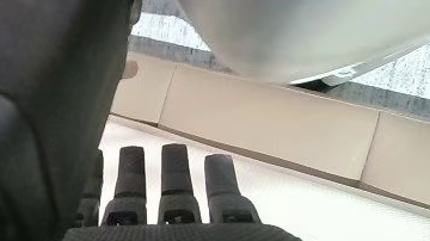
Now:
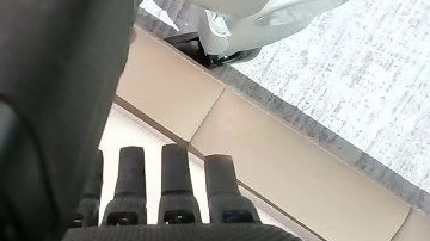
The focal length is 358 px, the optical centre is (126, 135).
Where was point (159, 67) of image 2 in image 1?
[295, 112]
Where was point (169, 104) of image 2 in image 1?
[320, 146]
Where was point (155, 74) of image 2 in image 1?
[294, 120]
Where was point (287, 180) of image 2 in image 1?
out of view
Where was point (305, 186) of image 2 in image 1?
out of view
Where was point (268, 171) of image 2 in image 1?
out of view
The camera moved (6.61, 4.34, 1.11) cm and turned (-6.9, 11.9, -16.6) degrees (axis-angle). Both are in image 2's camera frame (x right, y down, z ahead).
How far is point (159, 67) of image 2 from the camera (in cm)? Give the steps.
Same point in image 1: (295, 112)
Lens distortion: small
Without the rotation = (295, 112) rotated by (6.9, -11.9, 16.6) degrees = (218, 108)
Disparity in x = 218 − 159 = 59 px
Pixels from centre = 218 − 126 = 92 px
Depth = (focal length × move right − pixels from centre × move ahead) ÷ disparity = (358 × 6.61 − 92 × 1.11) ÷ 59 = (2366.38 − 102.12) ÷ 59 = 2264.26 ÷ 59 = 38.4 cm
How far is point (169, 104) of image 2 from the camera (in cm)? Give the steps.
Same point in image 1: (320, 146)
Lens distortion: small
Without the rotation = (320, 146) rotated by (6.9, -11.9, 16.6) degrees = (229, 144)
Disparity in x = 229 − 169 = 60 px
Pixels from centre = 229 − 126 = 103 px
Depth = (focal length × move right − pixels from centre × move ahead) ÷ disparity = (358 × 6.61 − 103 × 1.11) ÷ 60 = (2366.38 − 114.33) ÷ 60 = 2252.05 ÷ 60 = 37.5 cm
